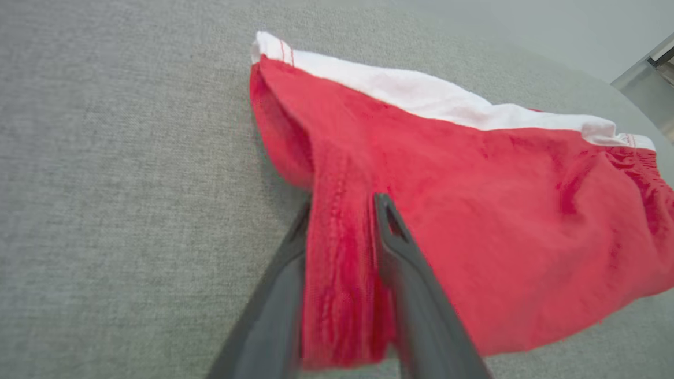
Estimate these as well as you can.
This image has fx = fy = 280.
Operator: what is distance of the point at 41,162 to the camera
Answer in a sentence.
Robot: The z-distance from the camera to the point at 41,162 is 10.5 centimetres.
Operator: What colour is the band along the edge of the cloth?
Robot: White.
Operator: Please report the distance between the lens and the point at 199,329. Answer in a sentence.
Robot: The depth of the point at 199,329 is 9.9 centimetres.
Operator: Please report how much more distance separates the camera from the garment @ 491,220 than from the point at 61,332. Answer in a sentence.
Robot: The garment @ 491,220 is farther from the camera than the point at 61,332 by 3.9 centimetres.
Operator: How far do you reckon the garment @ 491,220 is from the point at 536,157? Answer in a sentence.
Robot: The segment joining the garment @ 491,220 and the point at 536,157 has a length of 8.8 centimetres.
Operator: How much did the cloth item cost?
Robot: The photo can't show what the cloth item cost, so I can't tell.
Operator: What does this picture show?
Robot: A red cloth item with a white edge lies on a grey surface, with part of it between the two dark jaws of a gripper.
